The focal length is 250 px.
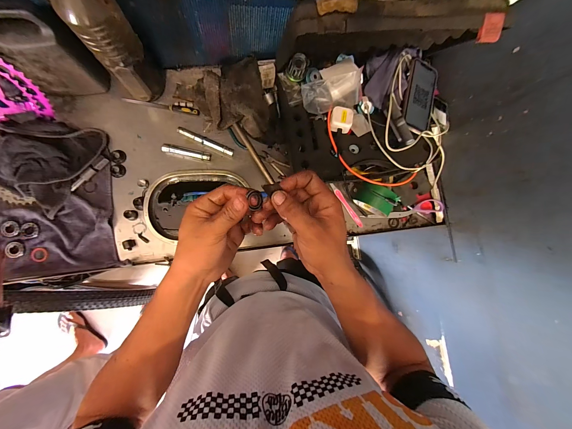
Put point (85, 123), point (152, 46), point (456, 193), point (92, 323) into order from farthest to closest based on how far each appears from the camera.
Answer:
point (92, 323) > point (456, 193) > point (85, 123) > point (152, 46)

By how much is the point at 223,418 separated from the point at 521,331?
0.572 metres

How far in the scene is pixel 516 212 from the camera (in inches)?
18.41

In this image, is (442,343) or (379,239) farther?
(379,239)

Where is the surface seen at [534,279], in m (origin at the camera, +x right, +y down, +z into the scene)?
(0.458, 0.120, 0.452)

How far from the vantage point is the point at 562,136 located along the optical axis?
0.380 m

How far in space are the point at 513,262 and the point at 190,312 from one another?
0.597m

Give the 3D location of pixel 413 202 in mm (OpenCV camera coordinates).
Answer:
(314, -31, 604)

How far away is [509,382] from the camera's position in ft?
1.679

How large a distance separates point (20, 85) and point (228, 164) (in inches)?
14.19

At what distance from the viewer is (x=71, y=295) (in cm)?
71.8

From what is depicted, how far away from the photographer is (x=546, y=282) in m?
0.435

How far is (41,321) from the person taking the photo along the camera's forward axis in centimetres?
113.1

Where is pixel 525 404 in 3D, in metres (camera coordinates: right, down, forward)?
(0.474, 0.376, 0.486)

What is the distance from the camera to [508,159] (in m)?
0.464

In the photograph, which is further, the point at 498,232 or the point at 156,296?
the point at 498,232

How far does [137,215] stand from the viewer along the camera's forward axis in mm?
526

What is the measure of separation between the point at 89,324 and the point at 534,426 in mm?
1662

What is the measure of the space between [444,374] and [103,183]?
39.52 inches

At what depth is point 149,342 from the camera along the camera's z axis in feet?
0.984

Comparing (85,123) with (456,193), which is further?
(456,193)

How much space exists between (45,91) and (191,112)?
26.5 cm

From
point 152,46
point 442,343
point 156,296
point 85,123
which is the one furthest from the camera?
point 442,343
